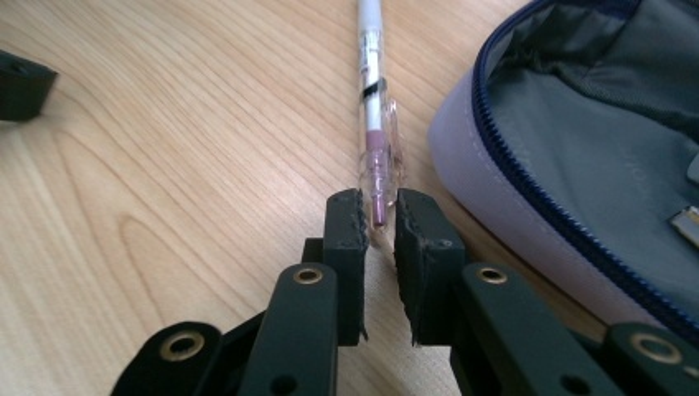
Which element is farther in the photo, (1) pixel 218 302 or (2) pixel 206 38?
(2) pixel 206 38

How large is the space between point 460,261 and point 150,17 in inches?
7.13

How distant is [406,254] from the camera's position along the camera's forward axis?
0.276 feet

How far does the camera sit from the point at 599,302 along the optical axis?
8.1 cm

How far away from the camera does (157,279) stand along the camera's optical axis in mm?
108

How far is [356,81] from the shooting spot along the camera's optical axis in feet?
0.51

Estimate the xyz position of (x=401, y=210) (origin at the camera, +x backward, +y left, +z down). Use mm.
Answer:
(-91, -14, 3)

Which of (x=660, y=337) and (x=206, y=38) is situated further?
(x=206, y=38)

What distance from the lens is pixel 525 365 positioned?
0.05 metres

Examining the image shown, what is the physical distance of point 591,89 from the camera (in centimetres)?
14.6

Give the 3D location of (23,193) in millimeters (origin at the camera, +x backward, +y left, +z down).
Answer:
(-120, 109, -2)

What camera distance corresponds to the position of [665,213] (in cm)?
11.9

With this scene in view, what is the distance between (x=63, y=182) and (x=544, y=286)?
0.526 ft

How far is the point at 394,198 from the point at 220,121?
78 millimetres

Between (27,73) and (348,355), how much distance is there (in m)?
0.14

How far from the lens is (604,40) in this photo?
0.14 metres

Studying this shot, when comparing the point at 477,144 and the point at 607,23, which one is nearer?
the point at 477,144

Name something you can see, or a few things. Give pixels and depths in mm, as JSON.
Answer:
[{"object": "pink core", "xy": [376, 124], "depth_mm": 132}, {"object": "open grey zip pencil case", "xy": [577, 149], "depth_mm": 129}, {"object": "pale wooden table", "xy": [165, 165], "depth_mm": 128}]
